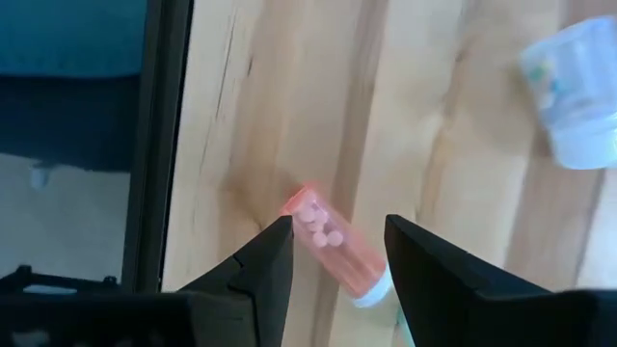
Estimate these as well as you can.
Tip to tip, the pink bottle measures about 7.4 centimeters.
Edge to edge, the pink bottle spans 2.4 centimeters.
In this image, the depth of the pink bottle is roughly 16.2 centimeters.
